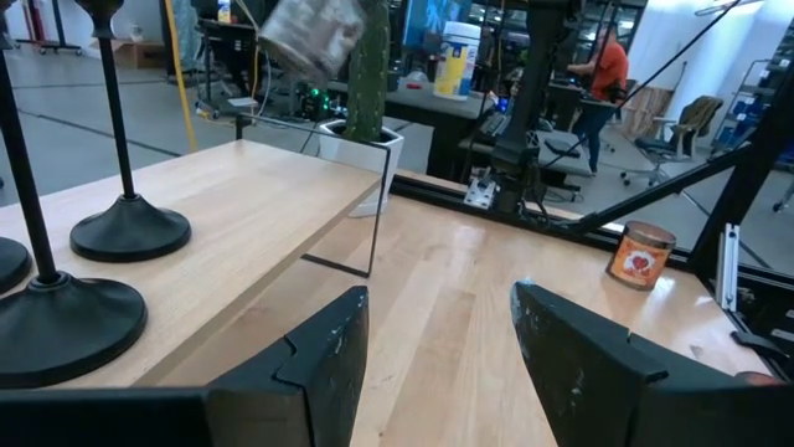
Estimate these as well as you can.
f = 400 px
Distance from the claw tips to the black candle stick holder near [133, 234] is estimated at 9.2 inches.
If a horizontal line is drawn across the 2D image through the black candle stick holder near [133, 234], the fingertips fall below it.
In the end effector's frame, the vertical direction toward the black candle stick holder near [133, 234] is down.
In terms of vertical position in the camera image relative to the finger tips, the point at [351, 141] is further up.
